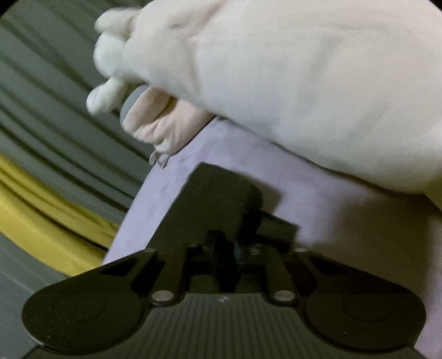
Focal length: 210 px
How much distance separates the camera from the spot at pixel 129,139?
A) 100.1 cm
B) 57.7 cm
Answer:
A)
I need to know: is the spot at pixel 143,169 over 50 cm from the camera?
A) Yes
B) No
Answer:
A)
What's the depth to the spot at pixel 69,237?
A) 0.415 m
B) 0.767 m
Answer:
B)
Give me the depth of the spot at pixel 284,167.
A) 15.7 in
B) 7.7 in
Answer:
B)
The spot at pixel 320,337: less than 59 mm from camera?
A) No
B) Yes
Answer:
B)
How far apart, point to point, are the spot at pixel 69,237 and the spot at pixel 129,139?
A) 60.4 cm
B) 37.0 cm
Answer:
A)
